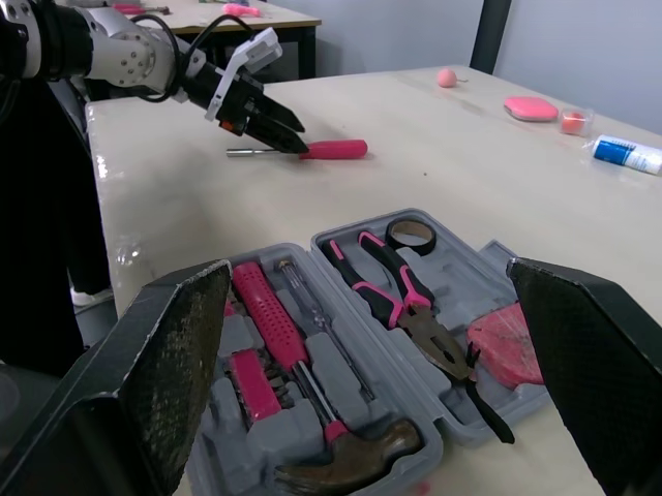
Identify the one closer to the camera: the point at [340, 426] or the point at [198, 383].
the point at [198, 383]
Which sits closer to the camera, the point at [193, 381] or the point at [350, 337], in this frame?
the point at [193, 381]
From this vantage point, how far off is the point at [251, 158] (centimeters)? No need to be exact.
48cm
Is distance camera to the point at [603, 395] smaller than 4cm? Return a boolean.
false
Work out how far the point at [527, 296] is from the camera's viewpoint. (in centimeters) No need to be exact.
9cm
